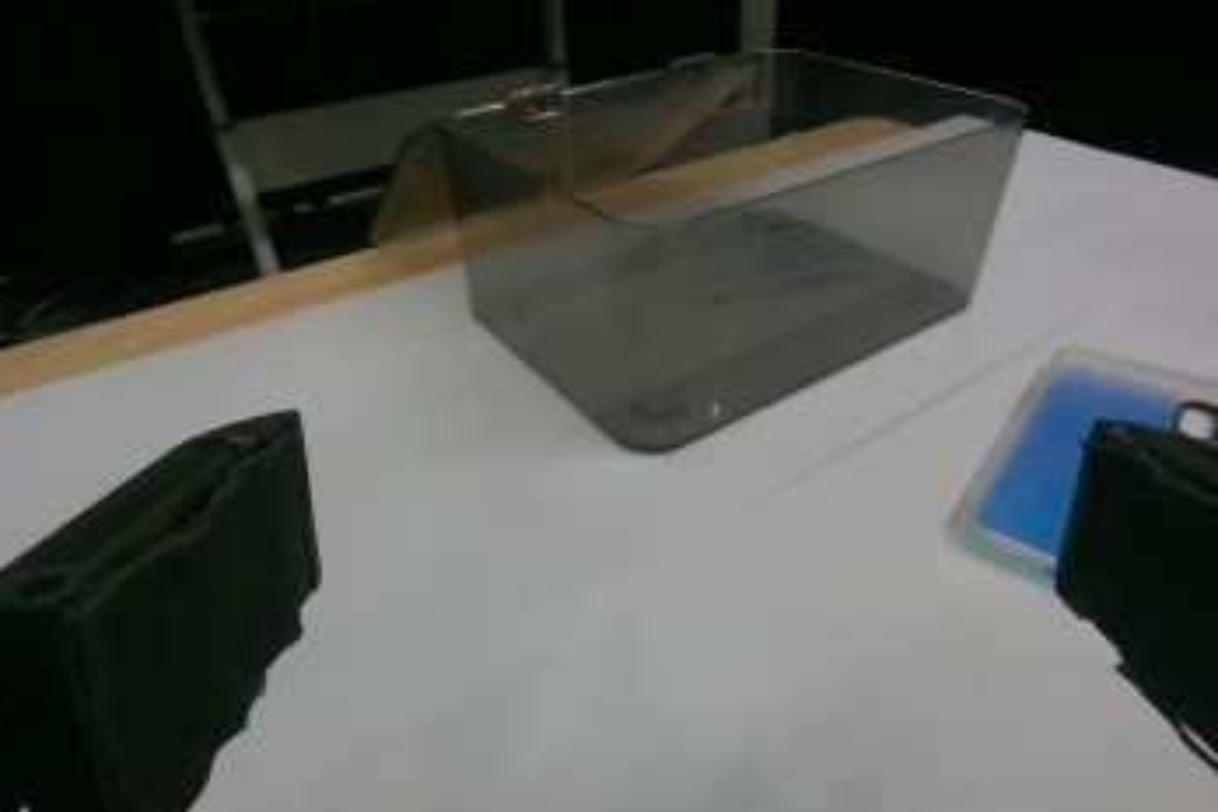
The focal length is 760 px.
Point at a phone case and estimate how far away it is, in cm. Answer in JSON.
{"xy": [1093, 386], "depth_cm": 33.6}
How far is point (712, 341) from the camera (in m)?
0.288
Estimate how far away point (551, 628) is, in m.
0.242
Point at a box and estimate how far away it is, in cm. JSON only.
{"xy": [726, 211], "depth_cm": 25.7}
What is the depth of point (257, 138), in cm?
155.3
